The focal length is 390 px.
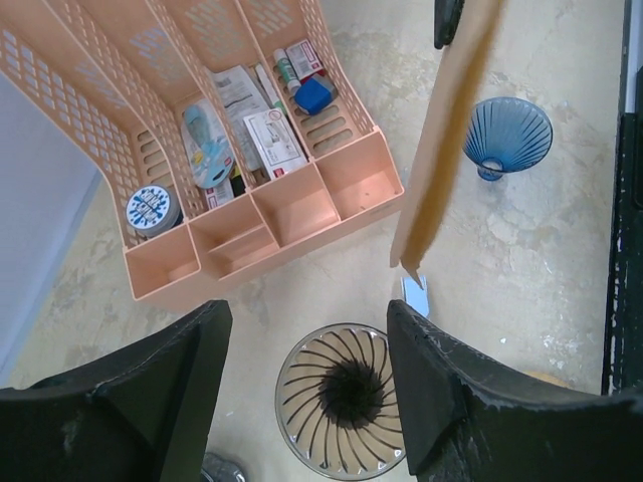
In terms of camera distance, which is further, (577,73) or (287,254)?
(577,73)

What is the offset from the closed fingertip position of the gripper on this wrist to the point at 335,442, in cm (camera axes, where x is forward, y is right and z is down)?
(16.8, 1.5, 13.6)

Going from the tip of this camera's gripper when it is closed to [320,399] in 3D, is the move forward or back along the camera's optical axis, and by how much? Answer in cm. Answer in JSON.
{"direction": "forward", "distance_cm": 18.9}

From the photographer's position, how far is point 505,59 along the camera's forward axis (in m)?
0.54

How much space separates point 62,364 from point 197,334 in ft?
1.74

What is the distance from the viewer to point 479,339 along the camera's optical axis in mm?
429

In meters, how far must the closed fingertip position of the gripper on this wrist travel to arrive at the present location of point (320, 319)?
0.33

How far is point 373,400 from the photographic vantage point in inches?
13.48

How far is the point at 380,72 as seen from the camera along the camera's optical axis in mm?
574

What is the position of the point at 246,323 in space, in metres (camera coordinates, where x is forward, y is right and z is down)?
(0.485, -0.099, 0.099)

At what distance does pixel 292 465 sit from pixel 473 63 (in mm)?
430

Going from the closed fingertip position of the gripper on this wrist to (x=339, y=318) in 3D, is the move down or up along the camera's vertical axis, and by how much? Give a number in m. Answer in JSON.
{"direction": "down", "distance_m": 0.064}

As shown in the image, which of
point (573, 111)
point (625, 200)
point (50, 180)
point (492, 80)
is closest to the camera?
point (625, 200)

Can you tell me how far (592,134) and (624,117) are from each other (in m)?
0.04

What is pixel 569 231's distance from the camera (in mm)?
449

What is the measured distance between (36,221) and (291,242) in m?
0.39

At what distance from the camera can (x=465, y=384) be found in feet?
0.23

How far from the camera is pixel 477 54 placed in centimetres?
12.4

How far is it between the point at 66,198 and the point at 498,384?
68.4 cm

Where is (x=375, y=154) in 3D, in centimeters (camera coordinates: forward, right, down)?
(47.3, 5.9, -10.9)

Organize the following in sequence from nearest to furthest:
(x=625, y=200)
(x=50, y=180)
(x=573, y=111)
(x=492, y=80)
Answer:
(x=625, y=200), (x=573, y=111), (x=492, y=80), (x=50, y=180)

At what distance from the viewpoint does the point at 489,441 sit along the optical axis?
58 mm

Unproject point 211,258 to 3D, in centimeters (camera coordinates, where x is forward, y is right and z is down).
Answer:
(46.0, -13.5, 1.7)

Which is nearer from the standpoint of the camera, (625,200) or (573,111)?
(625,200)

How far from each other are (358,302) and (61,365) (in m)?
0.40

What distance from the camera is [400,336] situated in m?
0.12

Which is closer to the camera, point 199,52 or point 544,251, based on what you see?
point 544,251
